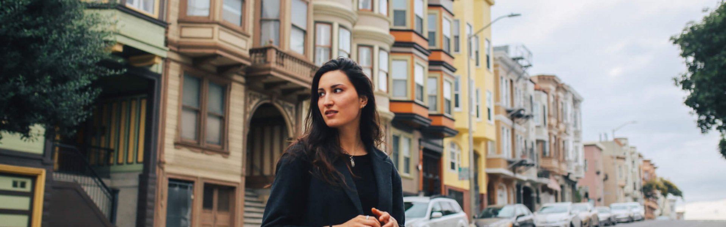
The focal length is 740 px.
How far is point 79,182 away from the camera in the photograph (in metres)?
17.0

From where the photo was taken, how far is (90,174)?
17.2 meters

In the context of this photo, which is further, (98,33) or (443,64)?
(443,64)

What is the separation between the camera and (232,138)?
20141 millimetres

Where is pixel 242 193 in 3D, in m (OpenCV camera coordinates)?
(-3.35, 2.22, 20.69)

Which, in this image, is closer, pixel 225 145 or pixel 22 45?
pixel 22 45

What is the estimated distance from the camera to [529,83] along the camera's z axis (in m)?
52.7

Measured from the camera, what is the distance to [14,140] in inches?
568

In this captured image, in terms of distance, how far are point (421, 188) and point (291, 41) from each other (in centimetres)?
1190

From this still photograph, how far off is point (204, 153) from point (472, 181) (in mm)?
12691

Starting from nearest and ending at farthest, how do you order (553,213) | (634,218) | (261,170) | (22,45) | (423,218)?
(22,45) → (423,218) → (261,170) → (553,213) → (634,218)

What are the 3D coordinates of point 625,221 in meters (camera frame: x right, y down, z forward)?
(18.16, 7.48, 51.31)

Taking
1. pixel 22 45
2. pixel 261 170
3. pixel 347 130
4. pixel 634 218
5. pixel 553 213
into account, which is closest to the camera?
pixel 347 130

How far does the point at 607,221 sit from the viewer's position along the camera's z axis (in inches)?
1743

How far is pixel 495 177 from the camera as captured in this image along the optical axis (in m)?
43.5

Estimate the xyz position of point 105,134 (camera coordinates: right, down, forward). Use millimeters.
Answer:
(-6418, 532, 18453)

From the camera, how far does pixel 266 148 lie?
23.8 meters

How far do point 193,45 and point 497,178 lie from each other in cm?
2880

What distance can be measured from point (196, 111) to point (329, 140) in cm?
1626

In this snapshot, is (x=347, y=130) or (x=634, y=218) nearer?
(x=347, y=130)

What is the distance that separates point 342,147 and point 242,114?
17.6 m

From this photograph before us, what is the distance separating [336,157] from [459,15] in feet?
114

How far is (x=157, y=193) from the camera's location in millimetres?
17453
